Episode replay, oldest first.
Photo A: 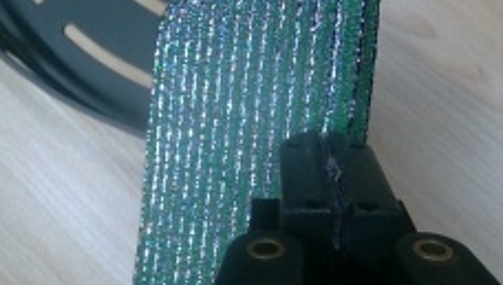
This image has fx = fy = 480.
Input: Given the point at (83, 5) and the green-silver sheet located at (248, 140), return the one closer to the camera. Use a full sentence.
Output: Between the point at (83, 5) and the green-silver sheet located at (248, 140), the lens is nearest to the green-silver sheet located at (248, 140).
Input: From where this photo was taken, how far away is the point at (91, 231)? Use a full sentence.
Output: The distance from the camera to the point at (91, 231) is 26.0 cm.
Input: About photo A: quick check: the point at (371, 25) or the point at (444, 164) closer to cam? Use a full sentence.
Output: Out of the point at (371, 25) and the point at (444, 164), closest to the camera is the point at (371, 25).
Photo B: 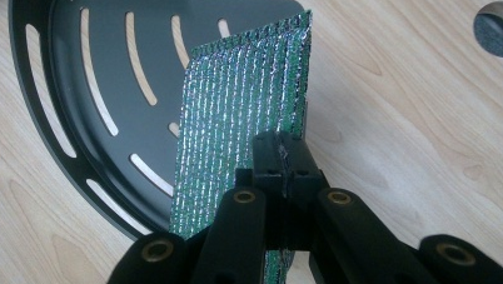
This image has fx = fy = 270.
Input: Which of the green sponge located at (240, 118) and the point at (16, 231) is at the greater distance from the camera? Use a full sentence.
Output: Of the two, the green sponge located at (240, 118) and the point at (16, 231), the farther is the point at (16, 231).
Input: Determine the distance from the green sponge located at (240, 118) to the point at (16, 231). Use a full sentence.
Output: The distance separating the green sponge located at (240, 118) and the point at (16, 231) is roughly 21.3 cm.
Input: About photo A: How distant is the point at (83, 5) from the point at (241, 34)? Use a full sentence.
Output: The Euclidean distance from the point at (241, 34) to the point at (83, 5) measures 15.9 cm.
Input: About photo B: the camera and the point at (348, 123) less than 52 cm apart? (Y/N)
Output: Y
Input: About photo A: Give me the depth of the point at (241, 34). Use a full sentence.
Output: The point at (241, 34) is at a depth of 15.6 cm.
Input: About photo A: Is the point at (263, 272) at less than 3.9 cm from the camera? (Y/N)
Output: N
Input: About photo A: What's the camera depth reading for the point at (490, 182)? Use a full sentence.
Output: From where the picture was taken, the point at (490, 182) is about 24.3 cm away.
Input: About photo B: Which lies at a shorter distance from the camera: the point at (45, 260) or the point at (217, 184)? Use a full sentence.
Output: From the camera's viewpoint, the closer of the point at (45, 260) and the point at (217, 184) is the point at (217, 184).
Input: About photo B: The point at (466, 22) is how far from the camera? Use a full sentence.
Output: The z-distance from the camera to the point at (466, 22) is 22.8 cm.
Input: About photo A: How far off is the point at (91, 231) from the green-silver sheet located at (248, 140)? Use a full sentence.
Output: The green-silver sheet located at (248, 140) and the point at (91, 231) sit about 14.7 cm from each other.
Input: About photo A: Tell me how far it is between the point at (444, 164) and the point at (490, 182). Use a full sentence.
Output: The Euclidean distance from the point at (444, 164) to the point at (490, 182) measures 2.5 cm.
